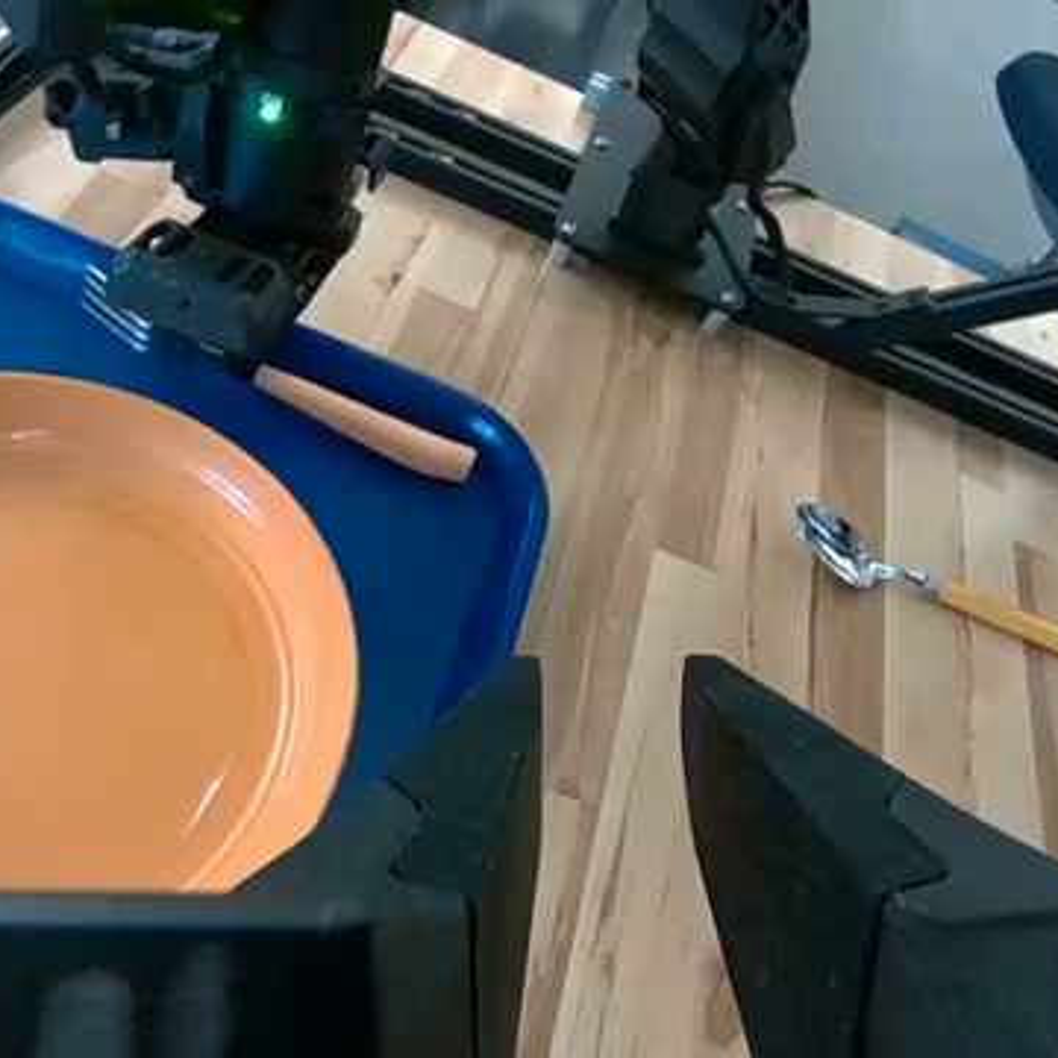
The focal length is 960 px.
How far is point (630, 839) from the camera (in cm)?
39.7
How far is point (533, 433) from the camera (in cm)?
51.0
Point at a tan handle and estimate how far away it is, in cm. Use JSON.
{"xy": [427, 454], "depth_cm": 46.3}
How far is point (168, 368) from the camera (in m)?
0.460
